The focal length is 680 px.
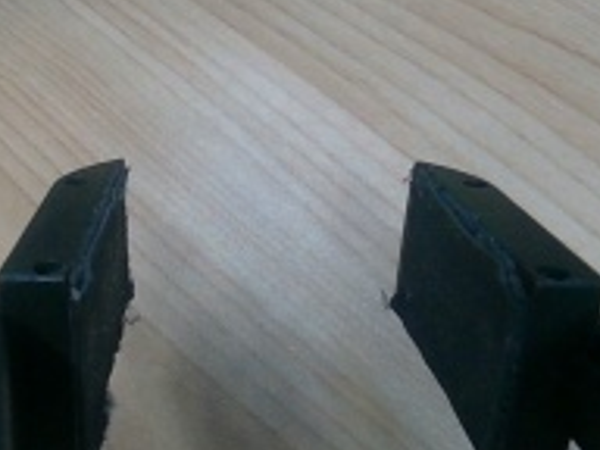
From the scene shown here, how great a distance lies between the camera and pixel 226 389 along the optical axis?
12.3cm

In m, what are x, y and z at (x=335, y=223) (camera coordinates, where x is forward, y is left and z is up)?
(0.142, -0.007, 0.000)

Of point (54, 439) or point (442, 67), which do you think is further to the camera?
point (442, 67)

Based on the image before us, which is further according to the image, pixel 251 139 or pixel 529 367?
pixel 251 139

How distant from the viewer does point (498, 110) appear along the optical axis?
0.160m

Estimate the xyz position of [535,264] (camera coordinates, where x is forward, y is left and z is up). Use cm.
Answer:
(7.6, -2.4, -0.4)

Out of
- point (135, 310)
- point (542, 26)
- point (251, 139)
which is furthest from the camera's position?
point (542, 26)

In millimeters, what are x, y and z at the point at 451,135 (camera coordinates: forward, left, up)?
(155, -33, 20)

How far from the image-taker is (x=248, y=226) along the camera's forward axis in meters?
0.139

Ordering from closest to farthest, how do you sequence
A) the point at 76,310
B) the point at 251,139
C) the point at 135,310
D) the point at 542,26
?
the point at 76,310
the point at 135,310
the point at 251,139
the point at 542,26

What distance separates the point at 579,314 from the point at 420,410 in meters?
0.057

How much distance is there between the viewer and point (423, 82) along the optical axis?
0.531ft

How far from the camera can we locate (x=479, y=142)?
15.5cm

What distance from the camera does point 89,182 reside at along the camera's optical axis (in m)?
0.089

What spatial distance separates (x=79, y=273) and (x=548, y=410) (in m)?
0.053

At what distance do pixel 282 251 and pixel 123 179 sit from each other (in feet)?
0.162

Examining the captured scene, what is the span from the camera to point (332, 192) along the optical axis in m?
0.145

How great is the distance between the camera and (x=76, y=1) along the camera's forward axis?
0.165 metres

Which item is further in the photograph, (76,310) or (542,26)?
(542,26)

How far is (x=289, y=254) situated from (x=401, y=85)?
2.03 inches

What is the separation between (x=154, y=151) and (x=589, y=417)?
99 mm

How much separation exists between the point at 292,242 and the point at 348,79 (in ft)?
0.149

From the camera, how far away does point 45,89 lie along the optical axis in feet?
0.495
